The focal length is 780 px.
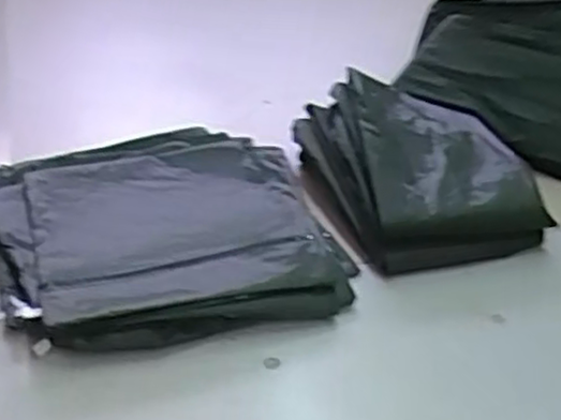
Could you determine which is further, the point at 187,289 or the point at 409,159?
the point at 409,159

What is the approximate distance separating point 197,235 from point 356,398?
26.0 centimetres

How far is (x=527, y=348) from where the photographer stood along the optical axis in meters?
0.691

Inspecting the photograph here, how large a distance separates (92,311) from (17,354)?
0.248ft

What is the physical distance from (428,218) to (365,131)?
15.1 centimetres

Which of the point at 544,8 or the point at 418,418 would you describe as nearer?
the point at 418,418

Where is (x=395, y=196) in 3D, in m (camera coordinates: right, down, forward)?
(0.118, -0.014, 0.803)

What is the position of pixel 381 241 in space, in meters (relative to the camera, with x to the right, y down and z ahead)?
(0.101, 0.032, 0.784)

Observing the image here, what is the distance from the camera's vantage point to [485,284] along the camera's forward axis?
30.34 inches

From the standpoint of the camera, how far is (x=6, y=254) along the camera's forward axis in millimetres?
761

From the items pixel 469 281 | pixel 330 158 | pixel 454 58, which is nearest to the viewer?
pixel 469 281

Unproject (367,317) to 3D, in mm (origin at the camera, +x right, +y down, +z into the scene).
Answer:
(81, 100, 723)

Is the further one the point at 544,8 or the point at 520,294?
the point at 544,8

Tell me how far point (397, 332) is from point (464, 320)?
0.070 metres

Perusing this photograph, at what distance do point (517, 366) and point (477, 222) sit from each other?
187 millimetres

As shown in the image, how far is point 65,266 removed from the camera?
757 mm

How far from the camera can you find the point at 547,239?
0.826 meters

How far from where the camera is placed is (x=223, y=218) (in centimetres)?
83.1

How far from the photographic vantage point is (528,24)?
3.846ft

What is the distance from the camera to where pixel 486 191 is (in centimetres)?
83.8

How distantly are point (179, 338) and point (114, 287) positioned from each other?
8.3 centimetres

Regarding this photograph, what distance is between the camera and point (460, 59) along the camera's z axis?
1.118 metres

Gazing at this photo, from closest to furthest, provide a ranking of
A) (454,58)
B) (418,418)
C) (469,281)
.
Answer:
(418,418) < (469,281) < (454,58)
